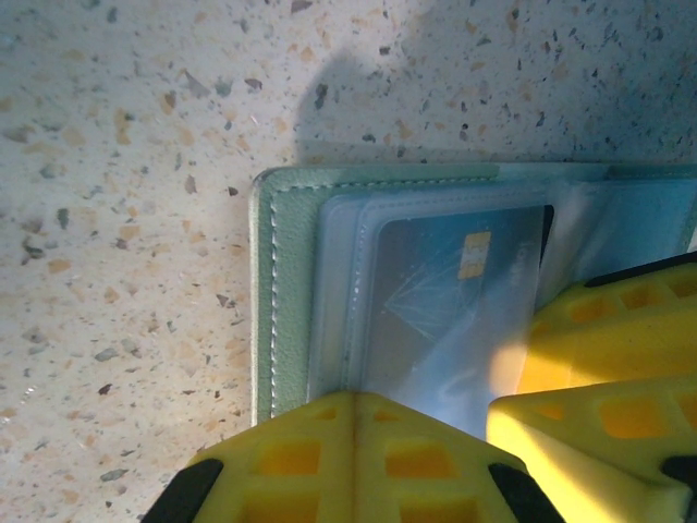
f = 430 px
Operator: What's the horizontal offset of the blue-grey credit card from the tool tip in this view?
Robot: Right by 2.4 centimeters
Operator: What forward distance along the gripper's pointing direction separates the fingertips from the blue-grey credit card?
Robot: About 2.0 centimeters
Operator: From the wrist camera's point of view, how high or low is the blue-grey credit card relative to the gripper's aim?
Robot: Up by 2.5 centimeters
